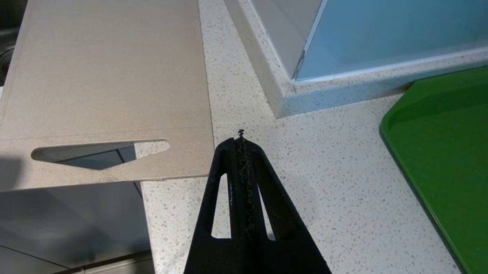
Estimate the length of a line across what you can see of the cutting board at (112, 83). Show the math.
Physical size ~ 25.2 cm
Edges: (2, 92), (206, 77)
Size in the image = sqrt((206 - 2)**2 + (92 - 77)**2) = 205 px
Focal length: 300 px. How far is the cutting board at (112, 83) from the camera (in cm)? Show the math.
Distance = focal length * physical size / size in the image = 300 * 25.2 / 205 = 36.9 cm
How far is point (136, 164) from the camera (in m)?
0.322
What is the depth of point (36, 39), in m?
0.411
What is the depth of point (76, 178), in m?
0.311
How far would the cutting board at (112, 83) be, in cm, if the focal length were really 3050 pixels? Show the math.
Distance = focal length * physical size / size in the image = 3050 * 25.2 / 205 = 374.9 cm
